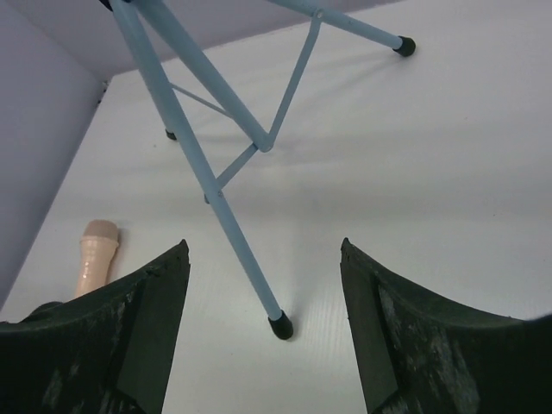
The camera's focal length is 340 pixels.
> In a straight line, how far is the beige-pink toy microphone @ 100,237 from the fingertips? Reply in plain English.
Estimated at 39.0cm.
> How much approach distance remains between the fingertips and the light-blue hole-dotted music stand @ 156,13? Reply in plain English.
I'd say 18.0cm.
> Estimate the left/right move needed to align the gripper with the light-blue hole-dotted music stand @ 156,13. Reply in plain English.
Roughly 7.9cm to the left.
